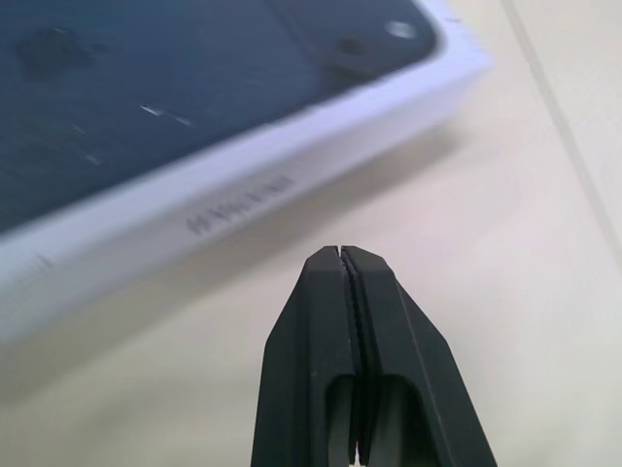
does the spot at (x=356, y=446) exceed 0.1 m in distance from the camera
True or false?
false
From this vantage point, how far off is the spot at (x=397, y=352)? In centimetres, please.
around 6 cm
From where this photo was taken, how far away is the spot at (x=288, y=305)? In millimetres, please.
around 72 mm
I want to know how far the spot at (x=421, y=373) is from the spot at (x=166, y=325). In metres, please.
around 0.09 m
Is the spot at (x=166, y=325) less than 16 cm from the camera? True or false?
true
